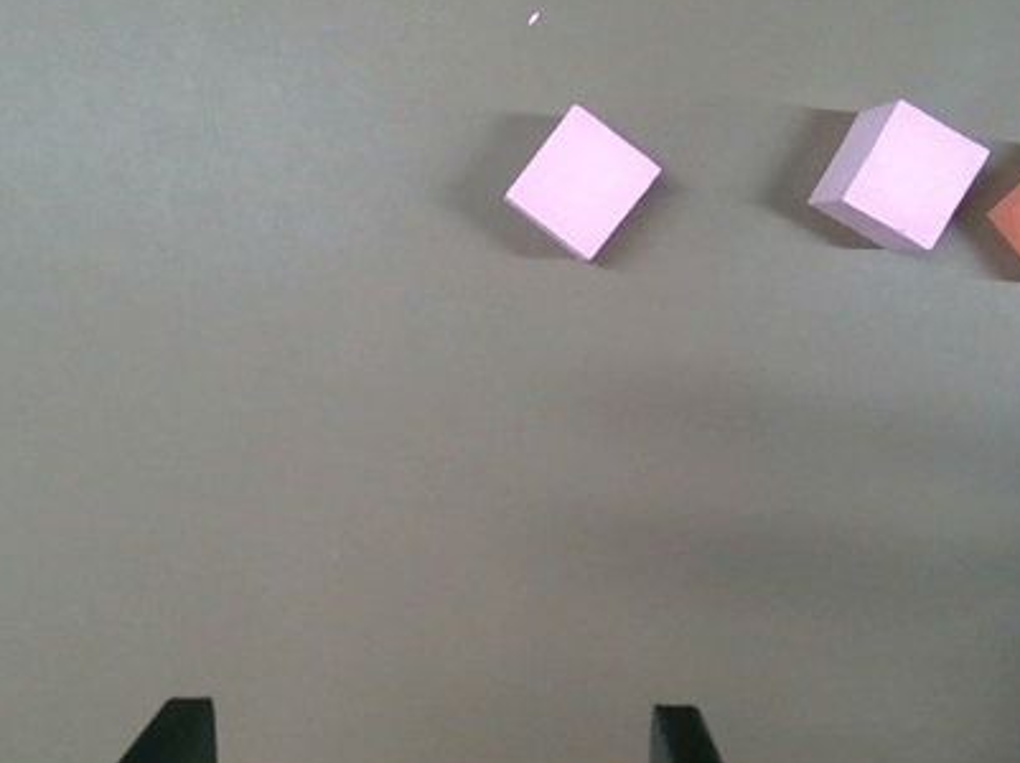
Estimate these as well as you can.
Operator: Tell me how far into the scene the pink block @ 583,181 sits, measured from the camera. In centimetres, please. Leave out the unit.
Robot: 54
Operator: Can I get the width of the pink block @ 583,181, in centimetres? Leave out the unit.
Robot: 6
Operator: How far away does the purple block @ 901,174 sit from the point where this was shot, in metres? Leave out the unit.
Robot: 0.55
